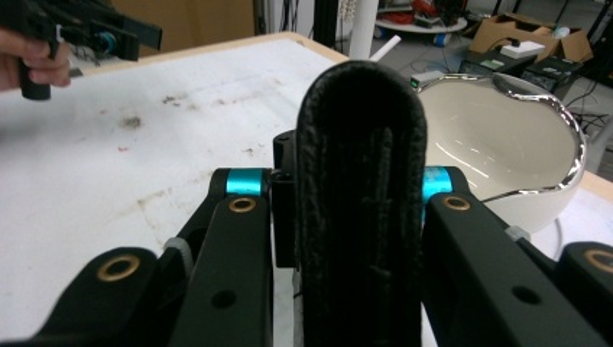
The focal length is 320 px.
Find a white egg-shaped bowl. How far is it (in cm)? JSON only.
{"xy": [505, 133], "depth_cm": 25.0}
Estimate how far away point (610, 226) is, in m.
0.28
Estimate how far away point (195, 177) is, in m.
0.31
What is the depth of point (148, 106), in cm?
41.0
